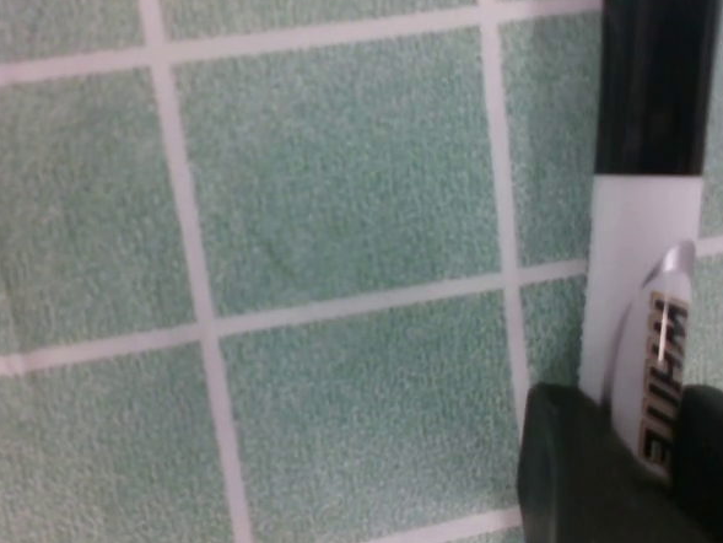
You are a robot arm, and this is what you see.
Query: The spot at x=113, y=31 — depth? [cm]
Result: ~9.9 centimeters
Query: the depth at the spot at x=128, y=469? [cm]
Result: ~10.7 centimeters
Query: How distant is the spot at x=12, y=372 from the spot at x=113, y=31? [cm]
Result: ~4.9 centimeters
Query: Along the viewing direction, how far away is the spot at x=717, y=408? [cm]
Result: ~10.5 centimeters
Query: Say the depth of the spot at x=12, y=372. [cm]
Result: ~10.3 centimeters
